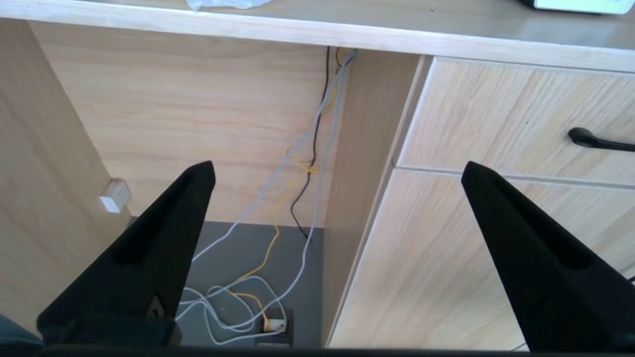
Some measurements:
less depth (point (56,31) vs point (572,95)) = point (572,95)
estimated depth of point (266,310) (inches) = 43.6
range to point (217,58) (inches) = 32.6
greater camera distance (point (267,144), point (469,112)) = point (267,144)
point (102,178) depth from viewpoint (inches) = 43.2
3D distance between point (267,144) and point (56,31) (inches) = 22.5
